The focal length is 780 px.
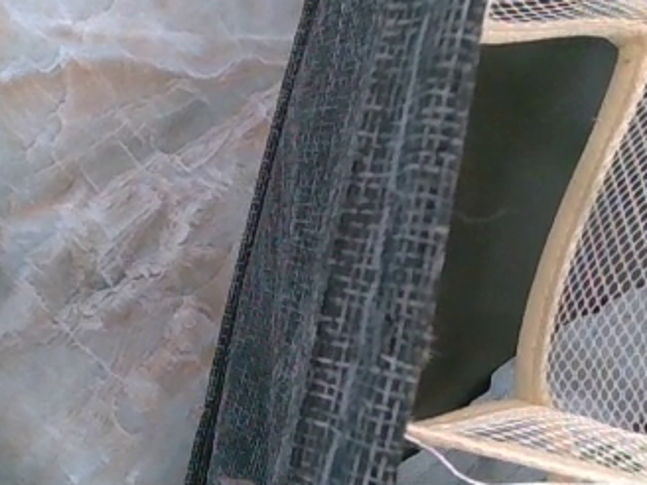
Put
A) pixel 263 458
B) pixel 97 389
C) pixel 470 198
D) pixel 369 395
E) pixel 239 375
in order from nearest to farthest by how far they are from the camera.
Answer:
pixel 369 395, pixel 263 458, pixel 239 375, pixel 97 389, pixel 470 198

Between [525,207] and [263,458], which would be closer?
[263,458]

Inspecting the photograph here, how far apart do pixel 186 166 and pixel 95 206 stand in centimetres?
1.8

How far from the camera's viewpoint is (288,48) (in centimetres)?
15.1

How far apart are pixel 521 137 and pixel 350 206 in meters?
0.10

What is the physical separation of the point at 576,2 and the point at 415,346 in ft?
0.38

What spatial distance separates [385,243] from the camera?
0.07 m

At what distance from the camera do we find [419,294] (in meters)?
0.07

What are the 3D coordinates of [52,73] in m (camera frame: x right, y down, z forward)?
(-0.048, -0.030, 0.135)

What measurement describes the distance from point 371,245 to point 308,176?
0.03 metres

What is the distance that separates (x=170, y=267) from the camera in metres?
0.14

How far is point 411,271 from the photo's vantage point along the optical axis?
0.07 metres

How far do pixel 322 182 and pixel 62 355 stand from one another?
2.81 inches

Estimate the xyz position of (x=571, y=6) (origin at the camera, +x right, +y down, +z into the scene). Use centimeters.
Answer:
(4.9, -4.6, 15.6)

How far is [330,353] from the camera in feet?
0.24

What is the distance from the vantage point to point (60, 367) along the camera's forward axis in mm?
136

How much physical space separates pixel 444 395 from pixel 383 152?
99 millimetres

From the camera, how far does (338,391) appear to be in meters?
0.07

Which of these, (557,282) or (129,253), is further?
(557,282)

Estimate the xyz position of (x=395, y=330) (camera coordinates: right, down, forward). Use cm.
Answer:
(0.6, 0.7, 6.6)

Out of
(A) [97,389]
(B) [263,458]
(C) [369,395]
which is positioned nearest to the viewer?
(C) [369,395]

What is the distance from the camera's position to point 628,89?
0.17m

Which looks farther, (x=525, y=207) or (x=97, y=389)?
(x=525, y=207)
